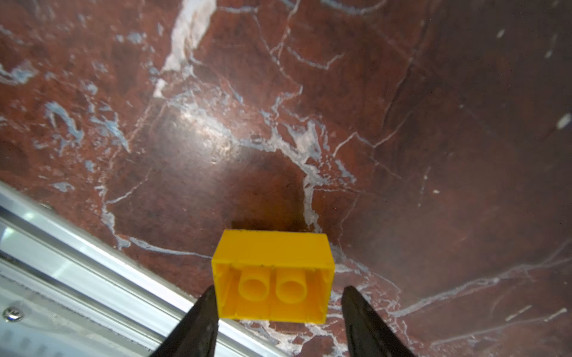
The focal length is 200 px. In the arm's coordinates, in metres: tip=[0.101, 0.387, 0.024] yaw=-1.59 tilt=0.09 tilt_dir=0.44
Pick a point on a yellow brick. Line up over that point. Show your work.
Yellow brick: pixel (272, 250)
Where the gripper would land: (281, 293)
Error right in the image ≈ -0.003 m
Error up in the image ≈ 0.023 m
Image right, in the arm's axes = (cos(yaw), sin(yaw)) = (cos(-1.59), sin(-1.59)) = (-0.019, -1.000)
Image up, in the arm's axes = (-sin(yaw), cos(yaw)) = (1.000, -0.019)
Move = error right × image right + error up × image up = -0.003 × (-0.019, -1.000) + 0.023 × (1.000, -0.019) = (0.023, 0.003) m
Goal = tip + move = (0.101, 0.387) + (0.023, 0.003) = (0.124, 0.390) m
Distance to move = √(0.023² + 0.003²) = 0.023 m
Lined up before the move (within 0.02 m)? 0.023 ≥ 0.02, so no
